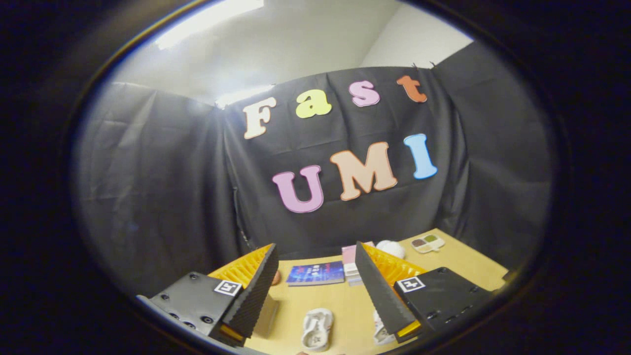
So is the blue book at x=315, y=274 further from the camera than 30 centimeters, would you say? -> Yes.
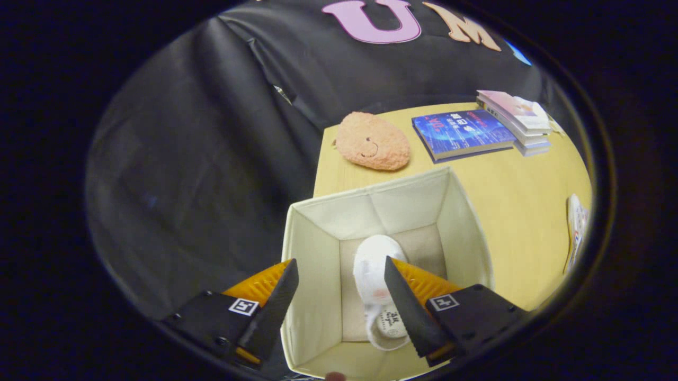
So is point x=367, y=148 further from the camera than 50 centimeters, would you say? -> No.
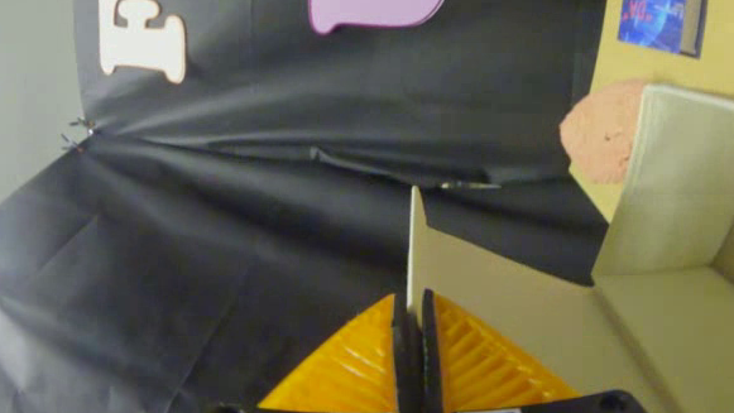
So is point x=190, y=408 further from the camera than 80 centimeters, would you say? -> No.
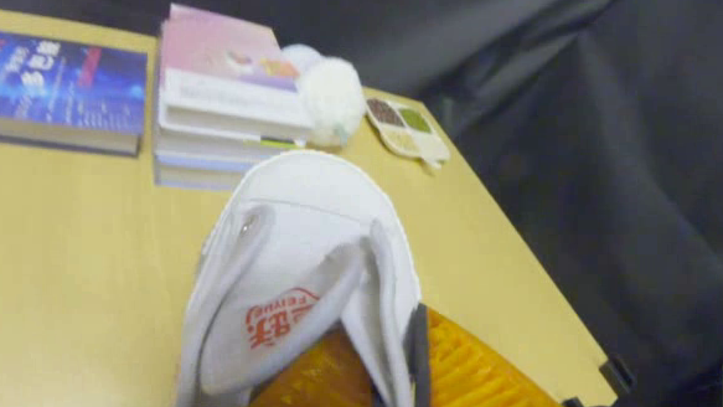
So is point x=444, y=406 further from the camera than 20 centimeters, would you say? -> No.
